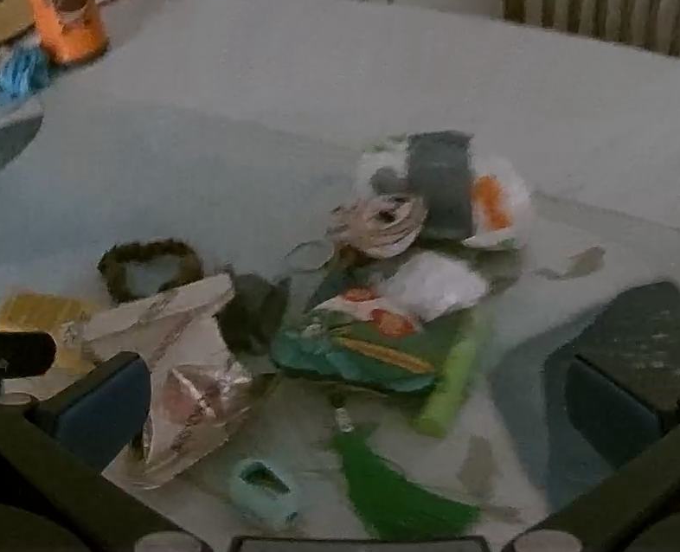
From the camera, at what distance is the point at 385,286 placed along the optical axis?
0.351 m

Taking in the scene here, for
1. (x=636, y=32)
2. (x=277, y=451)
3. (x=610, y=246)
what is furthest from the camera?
(x=636, y=32)

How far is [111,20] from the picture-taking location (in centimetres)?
77.2

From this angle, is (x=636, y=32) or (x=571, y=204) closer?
(x=571, y=204)

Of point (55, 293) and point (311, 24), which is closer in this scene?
point (55, 293)

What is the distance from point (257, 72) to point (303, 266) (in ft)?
0.958

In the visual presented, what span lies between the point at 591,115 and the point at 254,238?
30.2 cm

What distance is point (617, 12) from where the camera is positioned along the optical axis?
3.541 ft

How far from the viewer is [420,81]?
0.571m

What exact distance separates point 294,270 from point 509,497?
19.3cm

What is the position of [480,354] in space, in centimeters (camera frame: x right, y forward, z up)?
(7.5, 34.1, -4.3)

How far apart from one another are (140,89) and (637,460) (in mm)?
622

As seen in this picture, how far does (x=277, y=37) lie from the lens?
0.673m

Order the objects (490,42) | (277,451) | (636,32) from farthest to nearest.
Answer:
1. (636,32)
2. (490,42)
3. (277,451)

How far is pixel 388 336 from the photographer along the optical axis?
0.309 metres

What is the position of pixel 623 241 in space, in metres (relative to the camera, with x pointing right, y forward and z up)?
(0.185, 0.394, 0.019)

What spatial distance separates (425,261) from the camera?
352mm

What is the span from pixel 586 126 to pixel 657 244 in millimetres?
148

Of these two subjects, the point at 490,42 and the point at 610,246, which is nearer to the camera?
the point at 610,246

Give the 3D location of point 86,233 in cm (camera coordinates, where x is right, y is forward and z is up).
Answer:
(-18.5, 44.4, 2.8)

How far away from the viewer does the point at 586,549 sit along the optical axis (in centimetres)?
5.5

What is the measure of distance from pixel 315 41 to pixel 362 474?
0.500 meters

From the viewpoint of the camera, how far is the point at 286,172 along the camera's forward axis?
0.479 metres
